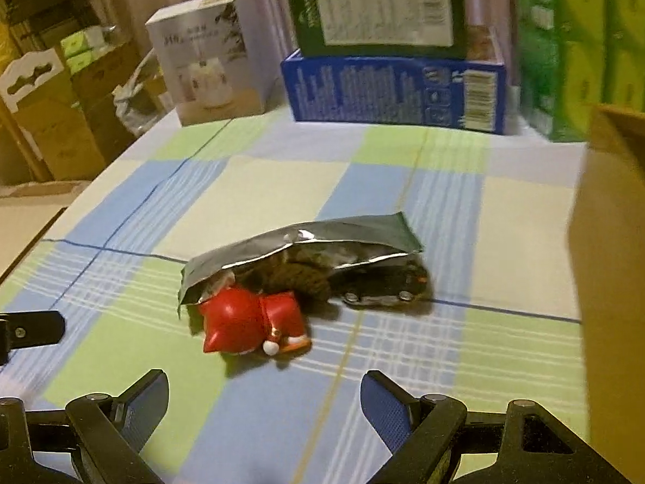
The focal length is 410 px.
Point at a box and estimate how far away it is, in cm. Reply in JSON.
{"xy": [379, 2], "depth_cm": 36.1}
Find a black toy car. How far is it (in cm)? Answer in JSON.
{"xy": [376, 285], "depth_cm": 28.1}
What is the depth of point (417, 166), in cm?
39.8
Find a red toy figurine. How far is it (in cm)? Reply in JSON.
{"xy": [243, 322], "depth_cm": 26.4}
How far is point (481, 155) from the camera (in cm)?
38.9
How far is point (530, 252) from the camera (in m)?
0.286
